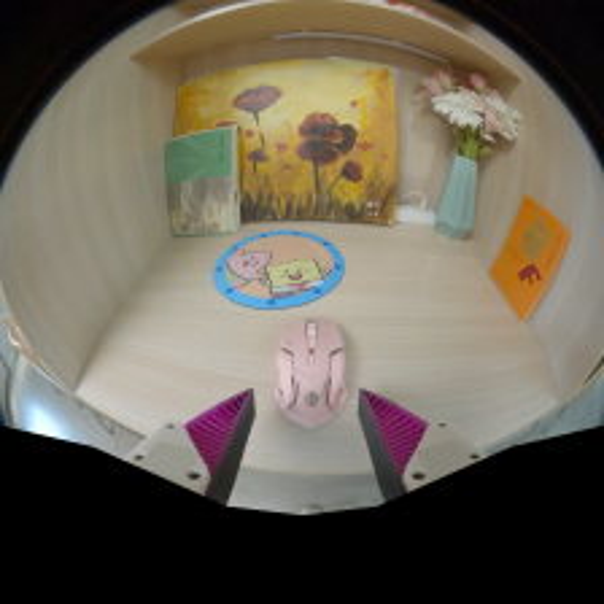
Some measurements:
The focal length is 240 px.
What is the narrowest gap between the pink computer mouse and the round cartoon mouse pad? 62 millimeters
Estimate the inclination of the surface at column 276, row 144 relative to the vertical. 12 degrees
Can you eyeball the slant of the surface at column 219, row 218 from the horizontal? 76 degrees
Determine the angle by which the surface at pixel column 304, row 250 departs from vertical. 89 degrees
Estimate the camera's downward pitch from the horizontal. 44 degrees
